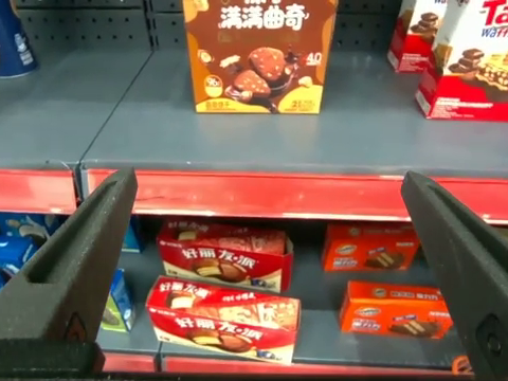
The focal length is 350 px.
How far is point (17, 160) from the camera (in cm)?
31.7
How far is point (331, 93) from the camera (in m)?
0.417
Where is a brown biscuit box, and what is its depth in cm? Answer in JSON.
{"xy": [259, 40], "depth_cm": 31.9}
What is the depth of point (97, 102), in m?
0.400
